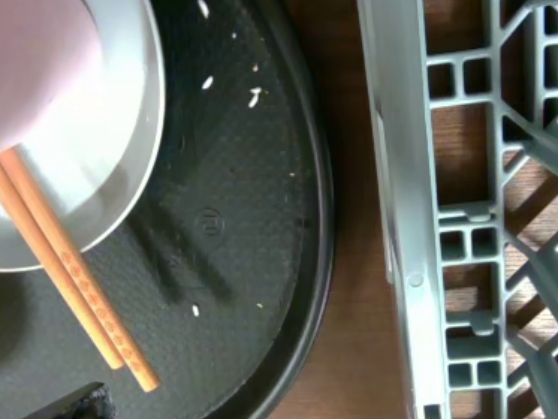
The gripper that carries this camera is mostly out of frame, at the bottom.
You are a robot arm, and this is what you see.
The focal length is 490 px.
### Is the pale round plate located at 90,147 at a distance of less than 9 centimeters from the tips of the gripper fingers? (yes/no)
no

